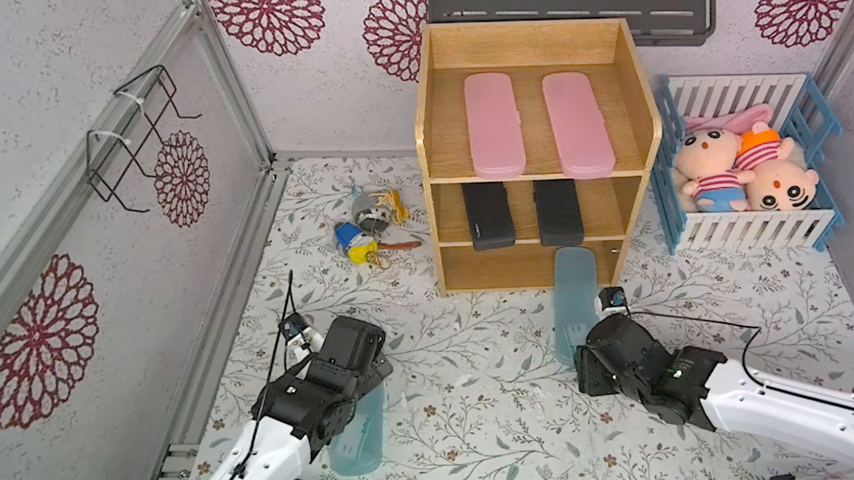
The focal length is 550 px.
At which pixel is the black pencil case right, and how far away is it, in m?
(561, 195), 0.925 m
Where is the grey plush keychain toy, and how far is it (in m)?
(371, 218), 1.055 m
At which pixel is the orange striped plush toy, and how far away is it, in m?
(775, 178), 1.010 m
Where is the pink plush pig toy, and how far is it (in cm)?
(707, 151), 103.5 cm
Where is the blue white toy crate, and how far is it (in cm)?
(804, 114), 115.4 cm
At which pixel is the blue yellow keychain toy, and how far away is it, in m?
(362, 248), 1.028 m
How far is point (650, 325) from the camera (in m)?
0.974
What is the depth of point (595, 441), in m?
0.850
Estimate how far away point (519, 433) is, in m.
0.854
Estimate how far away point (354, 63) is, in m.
1.100
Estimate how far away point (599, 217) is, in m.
0.906
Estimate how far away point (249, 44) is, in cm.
106.6
